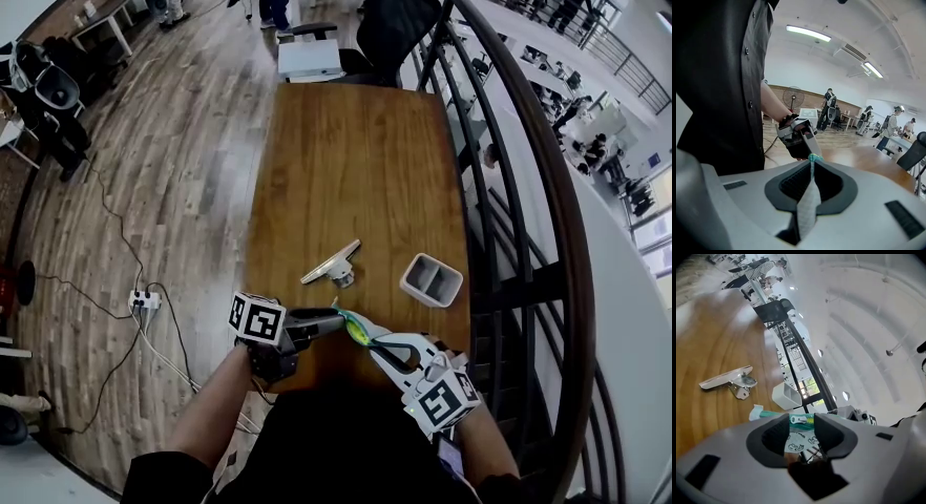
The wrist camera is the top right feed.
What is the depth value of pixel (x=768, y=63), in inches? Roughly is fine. 96 in.
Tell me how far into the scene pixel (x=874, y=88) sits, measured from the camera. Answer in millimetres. 2695 mm.
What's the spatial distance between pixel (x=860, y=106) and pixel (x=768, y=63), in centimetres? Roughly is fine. 527 cm.
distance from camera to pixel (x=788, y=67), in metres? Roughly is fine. 2.59 m.
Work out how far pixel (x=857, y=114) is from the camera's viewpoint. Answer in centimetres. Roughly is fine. 372 cm.
